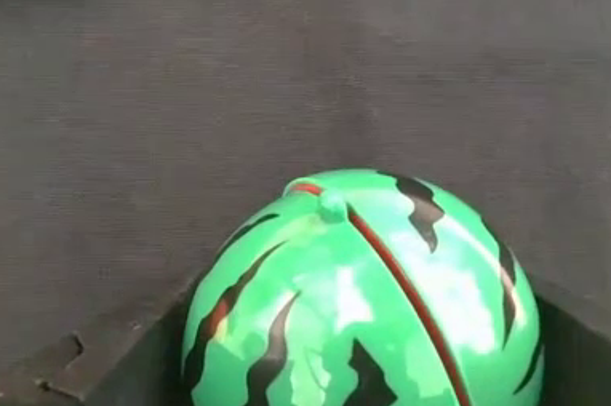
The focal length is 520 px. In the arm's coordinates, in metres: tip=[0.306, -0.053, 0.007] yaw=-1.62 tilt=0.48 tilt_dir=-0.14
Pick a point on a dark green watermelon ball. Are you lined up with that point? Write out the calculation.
Dark green watermelon ball: pixel (360, 328)
Where the gripper would land: (363, 289)
Offset right in the image ≈ -0.006 m
Offset up in the image ≈ -0.002 m
Image right, in the arm's axes = (cos(yaw), sin(yaw)) = (cos(-1.62), sin(-1.62)) = (-0.049, -0.999)
Image up, in the arm's axes = (-sin(yaw), cos(yaw)) = (0.999, -0.049)
Move = offset right × image right + offset up × image up = -0.006 × (-0.049, -0.999) + (-0.002) × (0.999, -0.049) = (-0.002, 0.006) m
Goal = tip + move = (0.306, -0.053) + (-0.002, 0.006) = (0.304, -0.047) m
Length of the move = √((-0.002)² + 0.006²) = 0.006 m
Lined up (within 0.02 m)? 0.006 < 0.02, so yes
